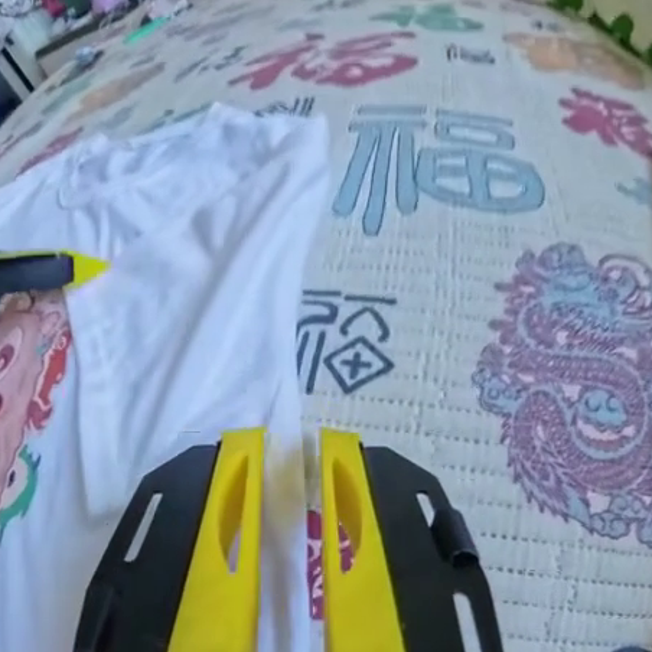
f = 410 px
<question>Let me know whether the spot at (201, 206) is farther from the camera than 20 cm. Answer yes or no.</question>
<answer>yes</answer>
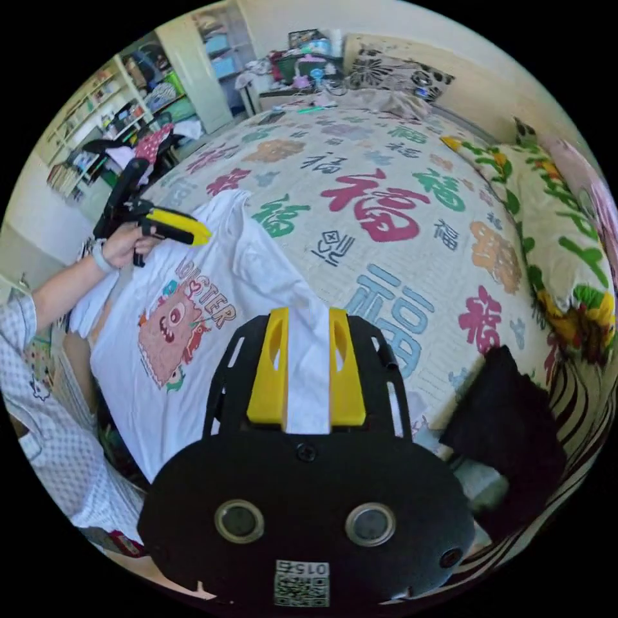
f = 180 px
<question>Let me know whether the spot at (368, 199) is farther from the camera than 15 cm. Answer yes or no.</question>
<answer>yes</answer>
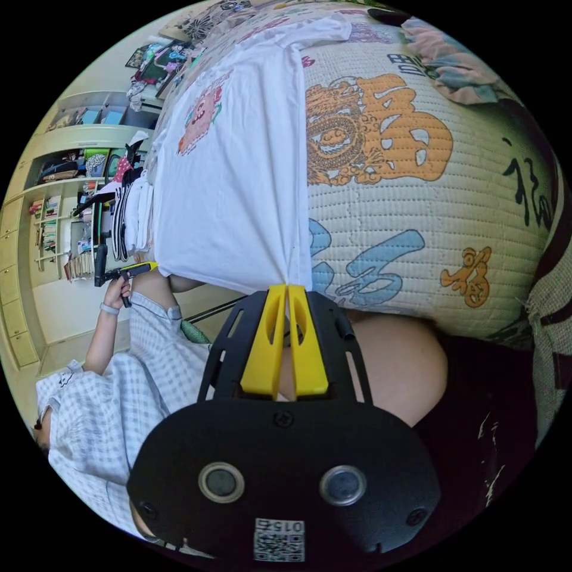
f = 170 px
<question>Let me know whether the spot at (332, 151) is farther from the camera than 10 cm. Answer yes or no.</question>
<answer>yes</answer>
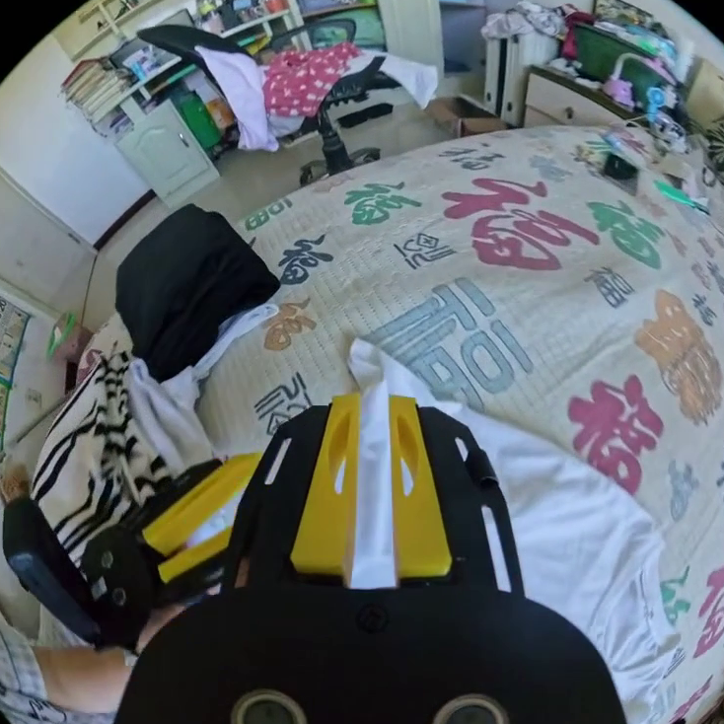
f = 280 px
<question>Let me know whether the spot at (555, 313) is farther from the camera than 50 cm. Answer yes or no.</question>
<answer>no</answer>
